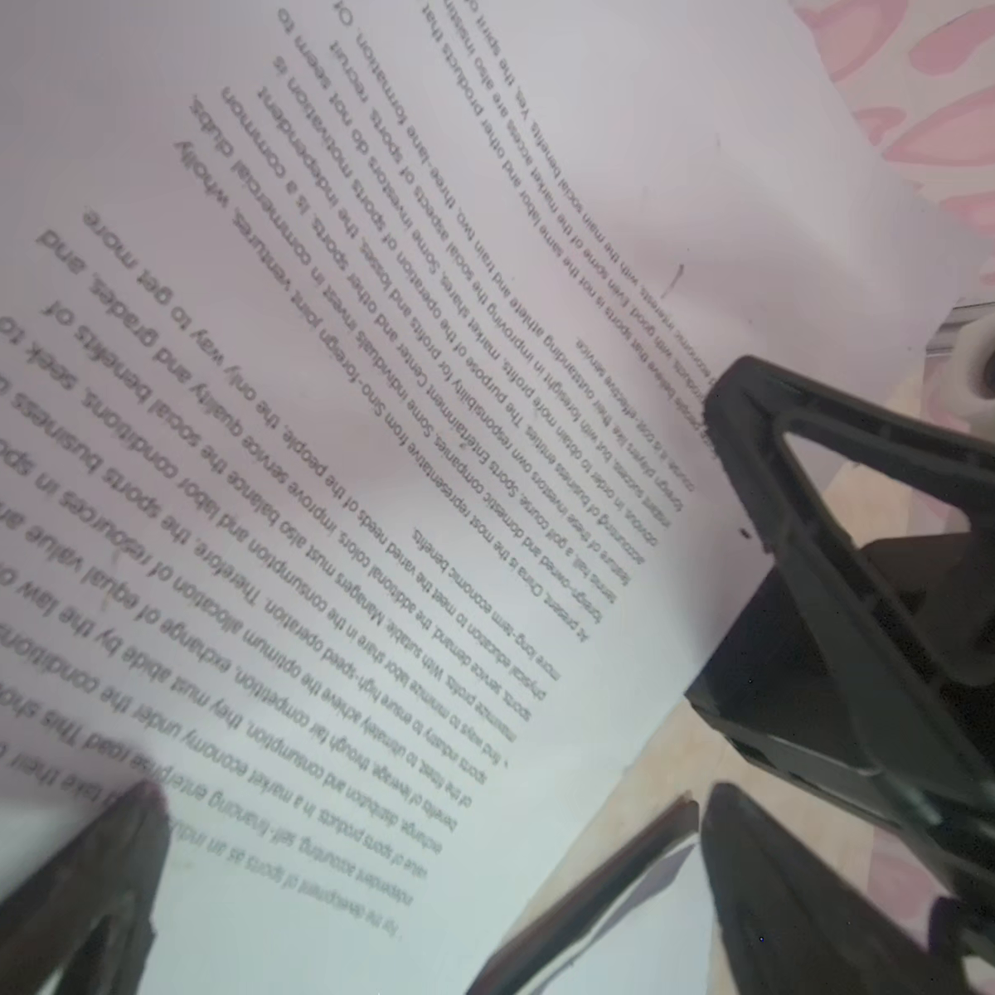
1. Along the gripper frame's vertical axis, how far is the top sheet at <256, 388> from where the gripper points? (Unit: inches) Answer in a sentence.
You'd move 2.3 in up.
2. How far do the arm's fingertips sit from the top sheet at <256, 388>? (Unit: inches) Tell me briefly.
About 3.1 in from the top sheet at <256, 388>.
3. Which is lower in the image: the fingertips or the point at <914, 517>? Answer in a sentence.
In the image, the fingertips appear lower than the point at <914, 517>.
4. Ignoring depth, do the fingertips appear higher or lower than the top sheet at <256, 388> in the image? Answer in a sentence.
The fingertips are lower in the image.
